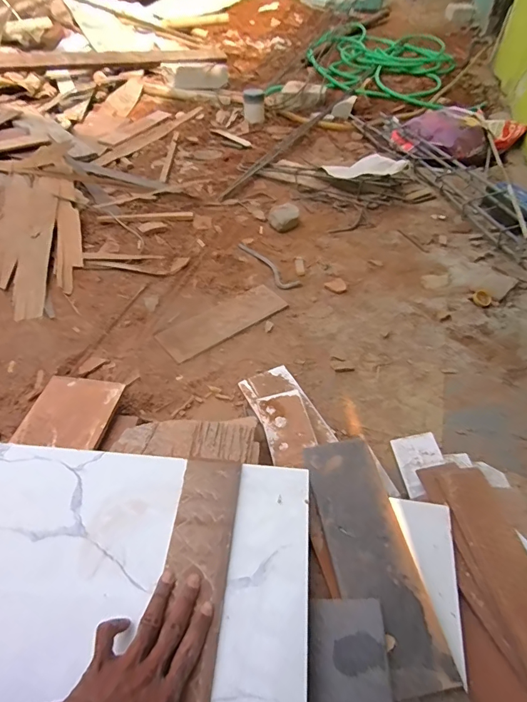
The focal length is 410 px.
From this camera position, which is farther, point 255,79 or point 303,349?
point 255,79

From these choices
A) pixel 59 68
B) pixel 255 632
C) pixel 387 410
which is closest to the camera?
pixel 255 632

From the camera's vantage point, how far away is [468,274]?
41.09 inches

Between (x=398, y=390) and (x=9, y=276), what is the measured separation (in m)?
0.902

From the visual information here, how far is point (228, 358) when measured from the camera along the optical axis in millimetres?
831

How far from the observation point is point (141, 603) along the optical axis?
43.5cm

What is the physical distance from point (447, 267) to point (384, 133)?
3.062 feet

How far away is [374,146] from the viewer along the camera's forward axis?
1.684 m

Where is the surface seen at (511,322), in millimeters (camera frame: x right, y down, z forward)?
(561, -65, 931)

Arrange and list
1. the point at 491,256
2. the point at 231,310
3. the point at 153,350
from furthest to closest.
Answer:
the point at 491,256 > the point at 231,310 > the point at 153,350

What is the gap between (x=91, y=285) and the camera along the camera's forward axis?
3.184ft

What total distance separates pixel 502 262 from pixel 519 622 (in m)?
0.888

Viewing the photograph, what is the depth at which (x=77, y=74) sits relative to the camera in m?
1.907

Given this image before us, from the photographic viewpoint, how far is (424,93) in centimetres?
225.6

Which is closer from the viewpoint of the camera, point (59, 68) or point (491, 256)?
point (491, 256)

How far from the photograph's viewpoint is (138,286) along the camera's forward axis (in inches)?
38.48

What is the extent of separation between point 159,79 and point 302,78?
2.434ft

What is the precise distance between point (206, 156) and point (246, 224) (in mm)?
557

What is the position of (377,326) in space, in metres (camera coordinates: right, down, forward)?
(0.254, -0.054, 0.915)

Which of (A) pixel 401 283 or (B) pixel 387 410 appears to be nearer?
(B) pixel 387 410

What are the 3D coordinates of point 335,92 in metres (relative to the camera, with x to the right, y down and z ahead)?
(0.371, -1.340, 2.127)

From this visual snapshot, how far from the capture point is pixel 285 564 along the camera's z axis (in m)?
0.469

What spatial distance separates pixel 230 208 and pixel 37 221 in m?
0.536
